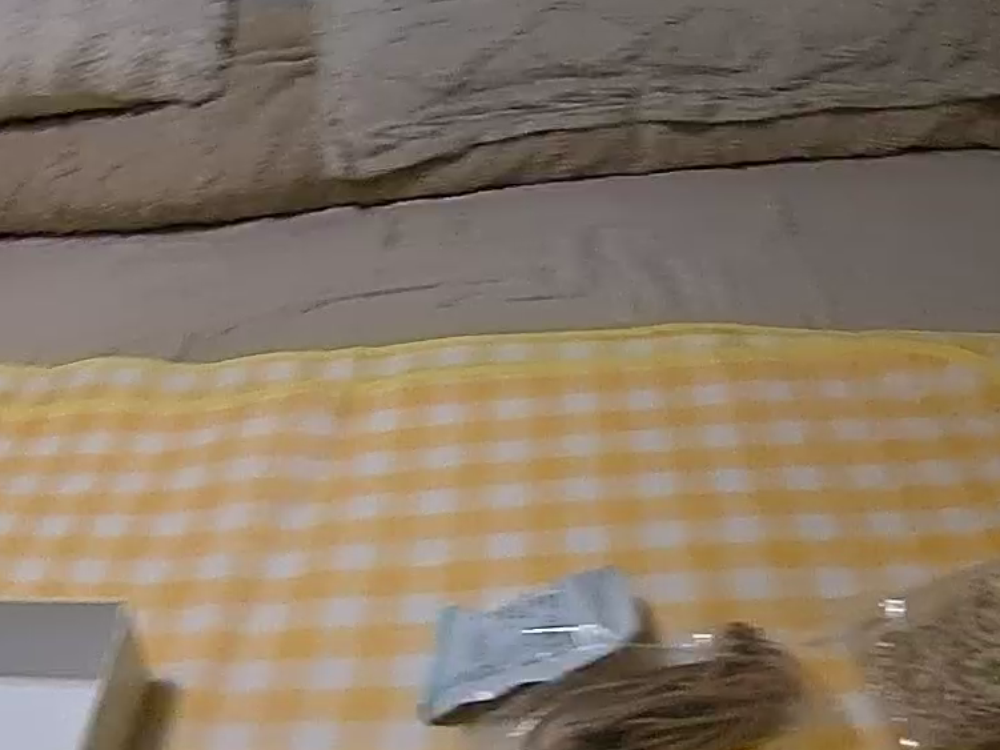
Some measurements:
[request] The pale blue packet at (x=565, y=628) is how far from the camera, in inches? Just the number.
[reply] 15.8
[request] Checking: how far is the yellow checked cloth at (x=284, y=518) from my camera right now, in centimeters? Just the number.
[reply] 53.9
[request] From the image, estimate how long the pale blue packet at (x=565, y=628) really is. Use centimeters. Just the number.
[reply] 9.2
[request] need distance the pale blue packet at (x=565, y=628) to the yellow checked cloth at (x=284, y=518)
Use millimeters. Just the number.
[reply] 199
